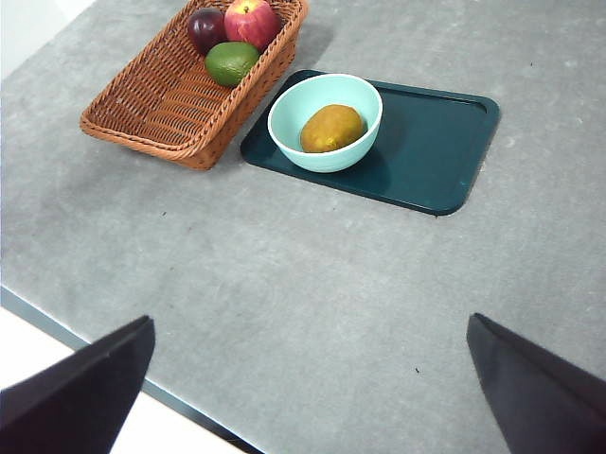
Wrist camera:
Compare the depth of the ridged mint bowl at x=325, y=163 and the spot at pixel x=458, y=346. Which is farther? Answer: ridged mint bowl at x=325, y=163
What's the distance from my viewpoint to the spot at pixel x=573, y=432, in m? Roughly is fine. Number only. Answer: 0.08
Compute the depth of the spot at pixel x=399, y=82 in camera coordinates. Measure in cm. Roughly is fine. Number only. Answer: 53
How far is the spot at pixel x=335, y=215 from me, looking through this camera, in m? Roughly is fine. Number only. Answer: 0.44
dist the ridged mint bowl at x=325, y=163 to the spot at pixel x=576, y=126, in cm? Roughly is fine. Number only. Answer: 26
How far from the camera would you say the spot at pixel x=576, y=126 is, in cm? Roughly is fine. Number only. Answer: 44
